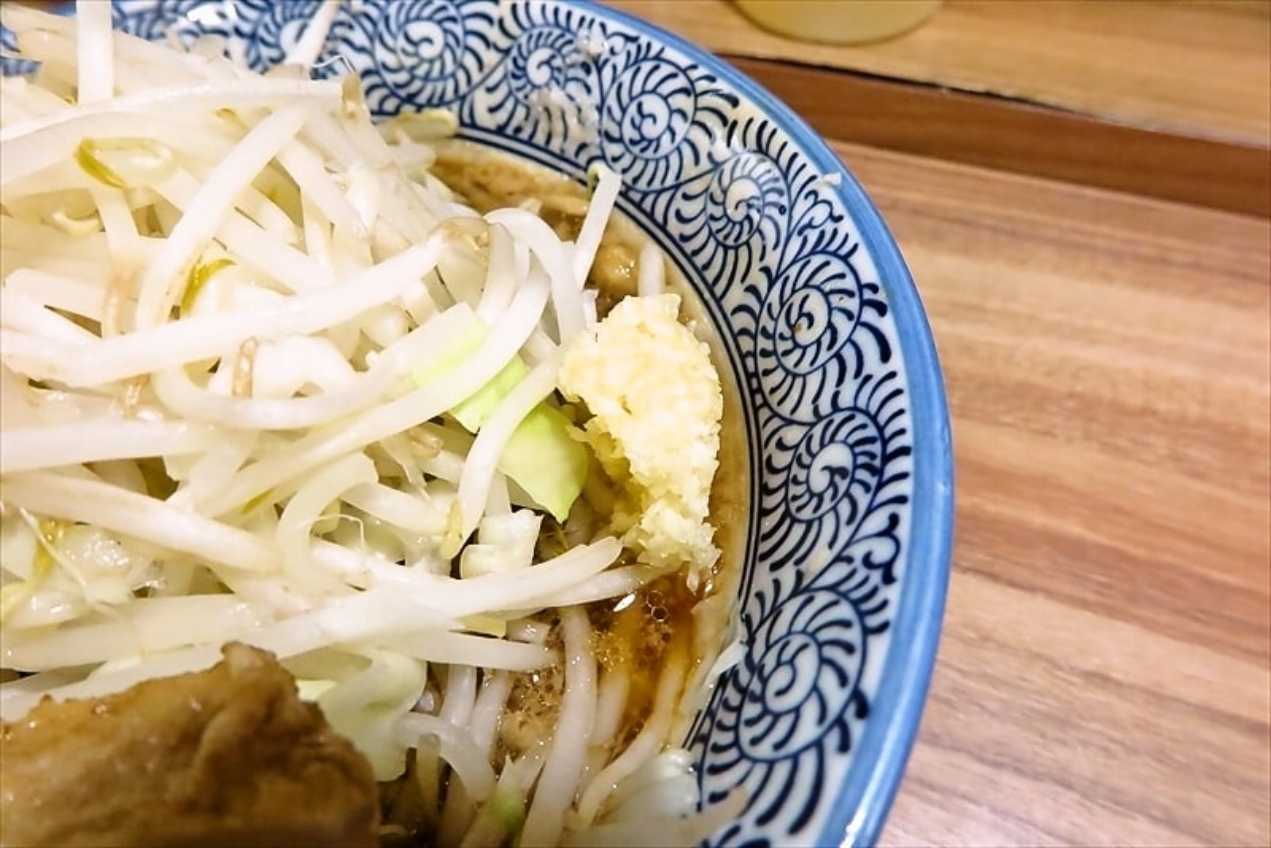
Would you mind estimating how wide the grated garlic mound is, in metres?
0.022 m, roughly.
How long does the grated garlic mound measure from end to end, in metres?
About 0.048 m, I think.
Between the cabbage piece at pixel (531, 439) and the grated garlic mound at pixel (652, 427), how far is it, in metres?
I'd say 0.024 m.
Please report the distance between the lens and the cabbage piece at pixel (531, 439). [metres]
Roughly 0.257 m from the viewpoint.
